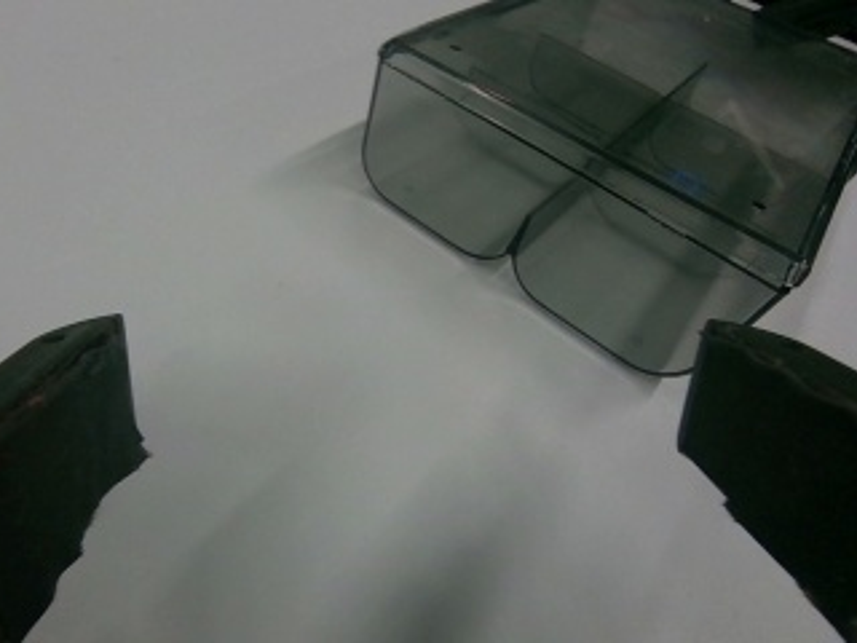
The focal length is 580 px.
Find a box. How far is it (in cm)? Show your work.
Pixel: (617, 175)
Edges: (402, 35), (819, 243)
Apparent size = √((819 − 402)² + (243 − 35)²) = 466 px
Real size ≈ 12.3 cm
Depth = focal length × real size ÷ apparent size = 580 × 12.3 ÷ 466 = 15.3 cm
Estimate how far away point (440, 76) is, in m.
0.162
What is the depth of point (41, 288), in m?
0.152
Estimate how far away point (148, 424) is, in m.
0.134
